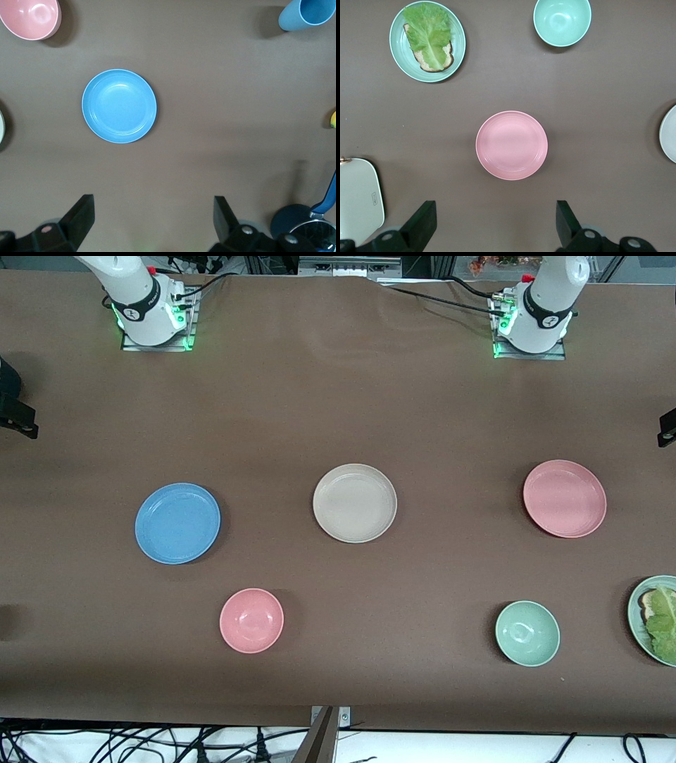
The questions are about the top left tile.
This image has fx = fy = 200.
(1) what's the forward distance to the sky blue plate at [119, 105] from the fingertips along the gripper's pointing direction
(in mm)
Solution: 400 mm
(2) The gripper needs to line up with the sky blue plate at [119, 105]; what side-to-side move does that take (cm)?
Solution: left 12.1 cm
